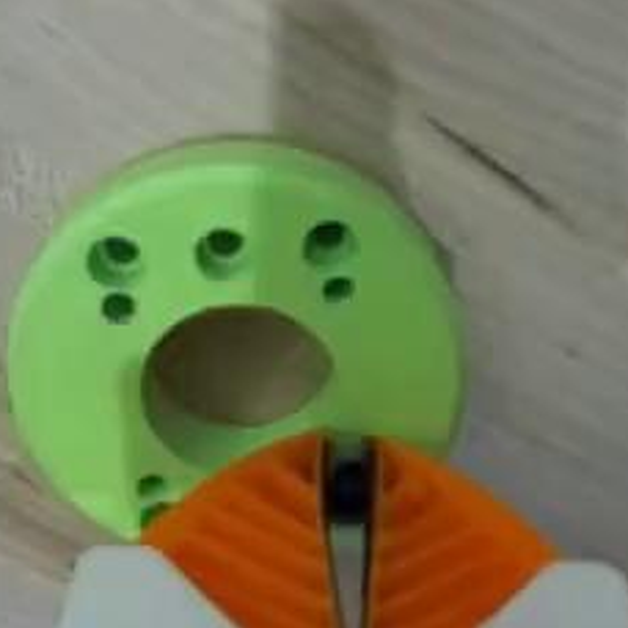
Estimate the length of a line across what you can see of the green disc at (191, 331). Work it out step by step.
Physical span: about 8.3 cm
Edges: (10, 380), (438, 265)
Apparent span = sqrt((438 - 10)^2 + (380 - 265)^2) = 443 px
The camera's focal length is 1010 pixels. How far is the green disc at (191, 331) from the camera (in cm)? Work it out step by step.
Distance from the camera = focal length * physical span / apparent span = 1010 * 8.3 / 443 = 18.9 cm
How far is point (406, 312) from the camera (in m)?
0.186
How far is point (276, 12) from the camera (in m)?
0.178
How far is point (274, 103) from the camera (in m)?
0.186
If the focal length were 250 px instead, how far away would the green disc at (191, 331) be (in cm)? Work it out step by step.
Distance from the camera = focal length * physical span / apparent span = 250 * 8.3 / 443 = 4.7 cm
